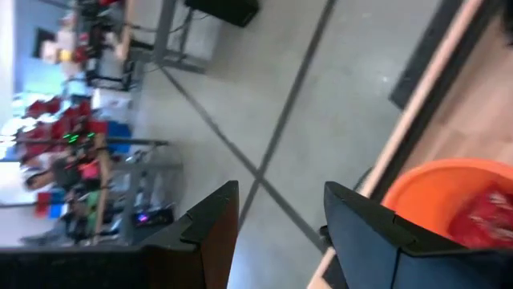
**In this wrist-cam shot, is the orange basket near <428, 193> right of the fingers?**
yes

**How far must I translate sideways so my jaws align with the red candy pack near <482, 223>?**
0.264 m to the right

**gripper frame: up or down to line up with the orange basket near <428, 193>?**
down

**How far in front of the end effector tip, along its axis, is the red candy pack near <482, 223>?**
approx. 0.170 m

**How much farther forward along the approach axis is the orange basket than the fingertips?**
approx. 0.190 m

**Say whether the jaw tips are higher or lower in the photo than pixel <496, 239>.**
higher

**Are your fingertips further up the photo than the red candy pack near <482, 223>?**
yes

